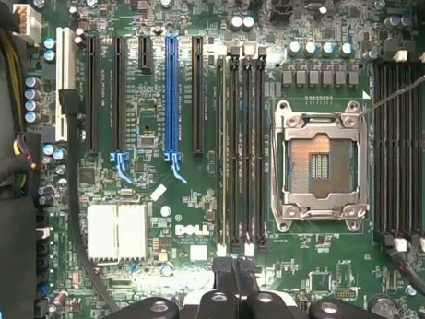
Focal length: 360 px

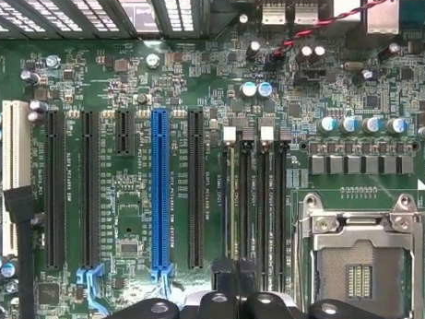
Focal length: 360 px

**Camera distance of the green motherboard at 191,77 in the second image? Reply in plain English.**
213 millimeters.

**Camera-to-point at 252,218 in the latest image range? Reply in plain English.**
It's roughly 214 millimeters from the lens.

